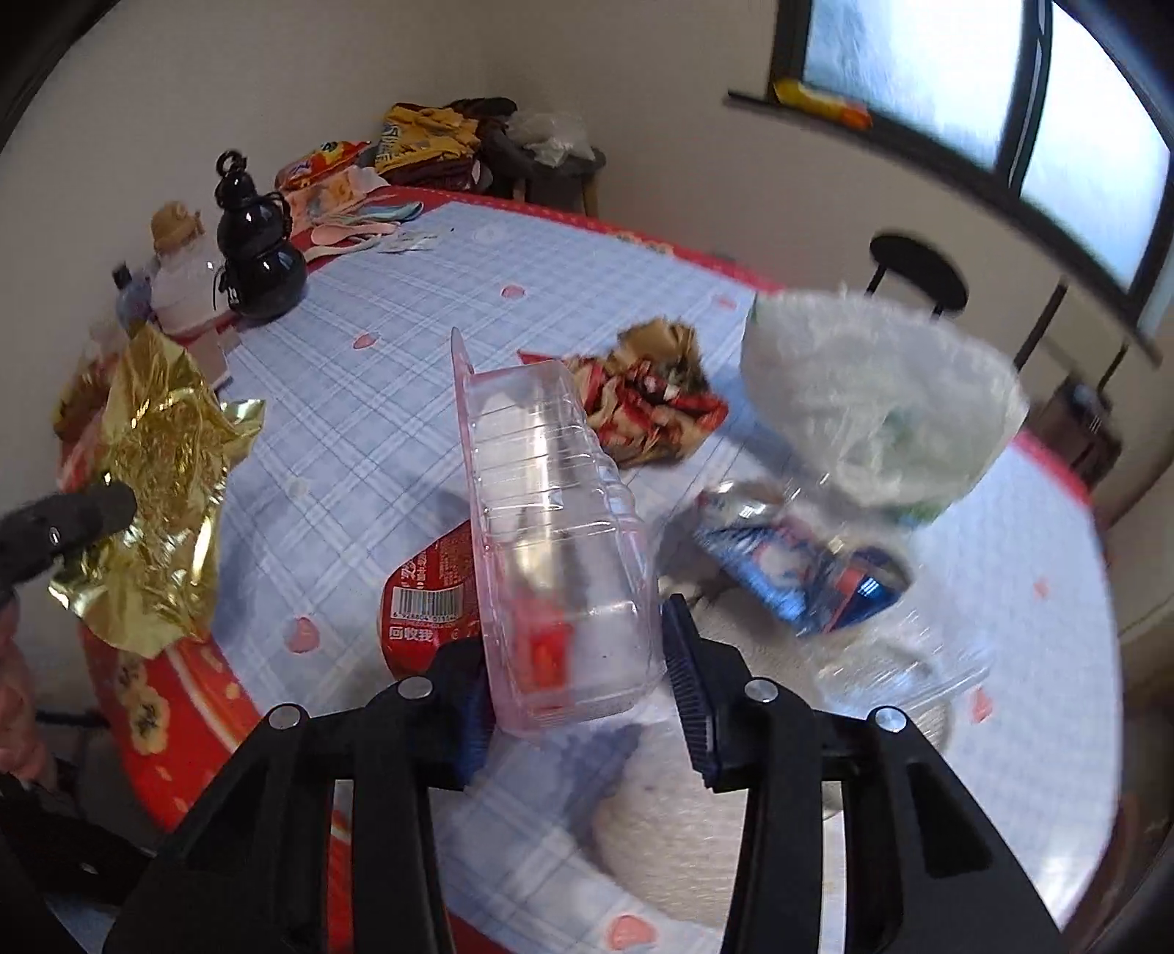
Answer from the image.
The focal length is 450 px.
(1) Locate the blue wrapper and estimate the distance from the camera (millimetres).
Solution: (793, 573), 202 millimeters
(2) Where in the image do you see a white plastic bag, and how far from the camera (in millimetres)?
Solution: (874, 397), 231 millimeters
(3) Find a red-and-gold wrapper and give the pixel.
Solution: (654, 397)
